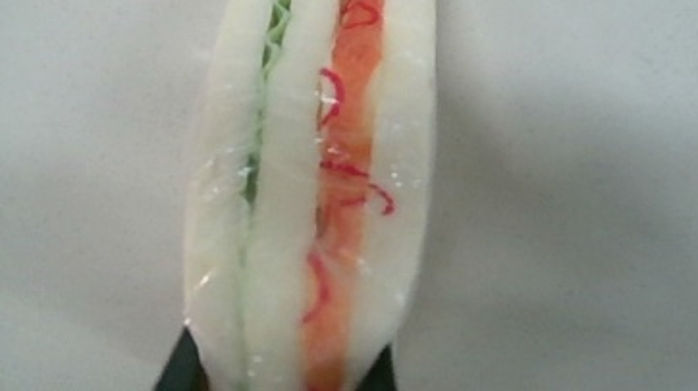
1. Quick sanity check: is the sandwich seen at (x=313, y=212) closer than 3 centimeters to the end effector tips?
Nope
